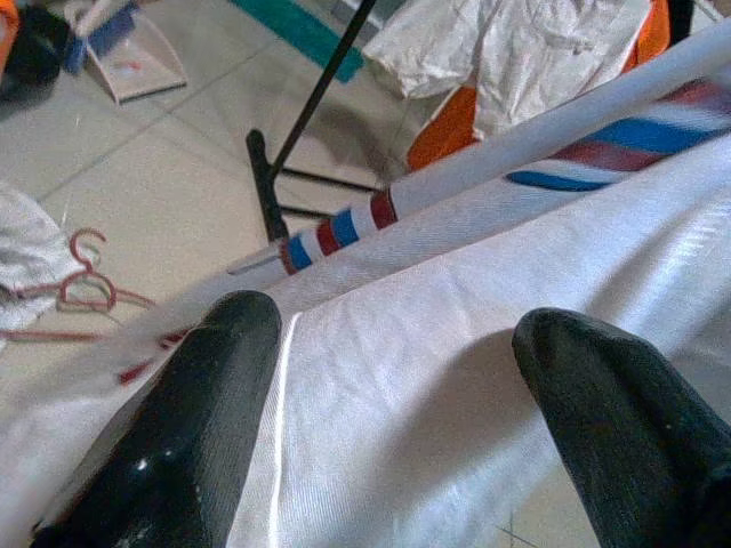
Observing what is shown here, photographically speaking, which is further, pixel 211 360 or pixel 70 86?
pixel 70 86

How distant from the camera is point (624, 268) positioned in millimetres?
108

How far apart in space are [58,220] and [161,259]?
183mm

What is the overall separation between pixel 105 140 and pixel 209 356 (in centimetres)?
106.0

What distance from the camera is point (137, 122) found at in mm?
1009

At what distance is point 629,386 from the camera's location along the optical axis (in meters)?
0.068

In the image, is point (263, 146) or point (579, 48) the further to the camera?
point (263, 146)

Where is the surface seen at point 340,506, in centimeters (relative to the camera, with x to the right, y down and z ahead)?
(-0.6, 4.9, 9.7)

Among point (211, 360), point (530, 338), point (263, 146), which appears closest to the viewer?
point (211, 360)

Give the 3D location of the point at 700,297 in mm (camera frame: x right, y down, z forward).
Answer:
(73, 5, 102)

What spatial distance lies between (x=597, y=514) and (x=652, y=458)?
1.7cm

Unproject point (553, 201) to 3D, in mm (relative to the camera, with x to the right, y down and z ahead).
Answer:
(49, -20, 125)

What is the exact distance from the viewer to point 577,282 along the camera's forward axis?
0.363ft

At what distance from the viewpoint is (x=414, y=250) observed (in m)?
0.134

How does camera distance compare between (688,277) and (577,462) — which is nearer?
(577,462)

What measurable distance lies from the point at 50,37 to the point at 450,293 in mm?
1116

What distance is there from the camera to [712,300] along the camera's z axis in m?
0.102

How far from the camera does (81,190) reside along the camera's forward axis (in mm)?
871

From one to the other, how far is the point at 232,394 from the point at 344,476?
41mm

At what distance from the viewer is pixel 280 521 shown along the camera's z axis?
95mm

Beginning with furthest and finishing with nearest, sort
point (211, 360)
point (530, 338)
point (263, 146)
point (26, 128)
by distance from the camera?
1. point (263, 146)
2. point (26, 128)
3. point (530, 338)
4. point (211, 360)

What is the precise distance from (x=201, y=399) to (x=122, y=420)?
10mm

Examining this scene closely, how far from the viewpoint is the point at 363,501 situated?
0.319ft
